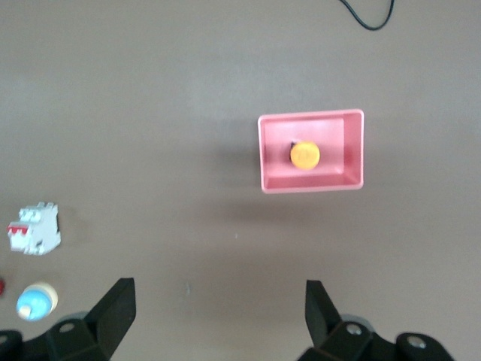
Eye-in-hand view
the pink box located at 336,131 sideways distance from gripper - 0.16 m right
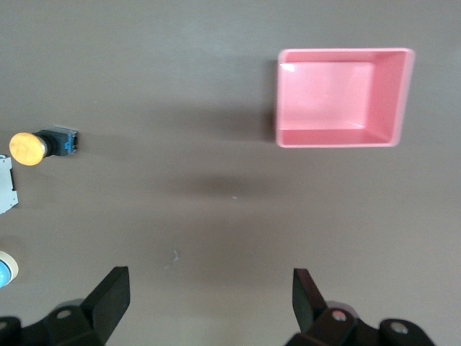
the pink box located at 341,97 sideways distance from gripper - 0.16 m right
